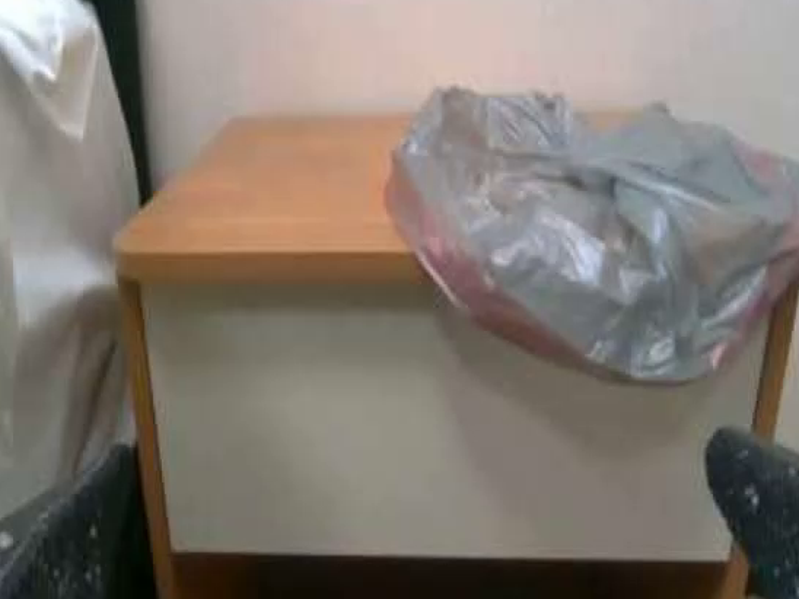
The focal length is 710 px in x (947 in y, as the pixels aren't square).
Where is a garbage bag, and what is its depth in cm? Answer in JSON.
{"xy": [627, 252], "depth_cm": 37.7}
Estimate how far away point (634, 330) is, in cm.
36.3
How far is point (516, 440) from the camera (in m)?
0.454
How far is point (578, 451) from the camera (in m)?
0.454
